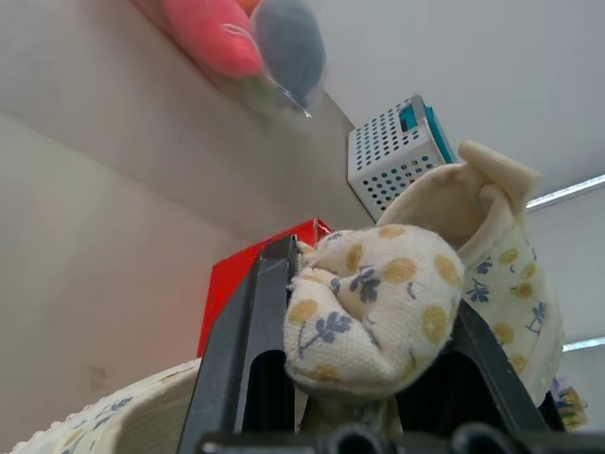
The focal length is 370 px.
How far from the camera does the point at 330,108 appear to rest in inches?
22.21

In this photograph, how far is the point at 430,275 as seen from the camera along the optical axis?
0.060 metres

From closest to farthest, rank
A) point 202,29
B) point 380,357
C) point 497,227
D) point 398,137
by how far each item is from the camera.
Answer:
point 380,357, point 497,227, point 202,29, point 398,137

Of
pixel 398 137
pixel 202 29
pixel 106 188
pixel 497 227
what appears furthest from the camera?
pixel 398 137

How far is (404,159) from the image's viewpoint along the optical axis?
0.467 m

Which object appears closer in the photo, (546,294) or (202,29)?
(546,294)

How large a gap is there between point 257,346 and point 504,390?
0.041 metres

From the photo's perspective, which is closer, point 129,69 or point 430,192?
point 430,192

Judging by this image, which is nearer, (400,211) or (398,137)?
(400,211)

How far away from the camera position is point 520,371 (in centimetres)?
9.5

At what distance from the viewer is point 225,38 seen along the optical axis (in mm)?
264

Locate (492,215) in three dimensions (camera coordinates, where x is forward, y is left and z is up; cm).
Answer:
(8.5, -4.4, 0.3)

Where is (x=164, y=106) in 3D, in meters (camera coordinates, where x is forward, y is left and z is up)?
(0.247, 0.091, 0.082)

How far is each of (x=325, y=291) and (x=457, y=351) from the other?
2.5 centimetres

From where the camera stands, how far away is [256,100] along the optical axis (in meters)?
0.333

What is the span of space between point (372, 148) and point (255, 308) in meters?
0.467

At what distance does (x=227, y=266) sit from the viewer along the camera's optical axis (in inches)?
8.92

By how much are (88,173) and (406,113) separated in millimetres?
430

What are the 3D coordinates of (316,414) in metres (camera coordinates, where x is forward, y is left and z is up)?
(0.065, -0.003, -0.032)

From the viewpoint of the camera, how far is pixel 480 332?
7.2 cm

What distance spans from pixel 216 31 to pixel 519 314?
260 millimetres

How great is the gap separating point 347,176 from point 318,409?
465 mm

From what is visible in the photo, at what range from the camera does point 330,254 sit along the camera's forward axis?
0.245ft
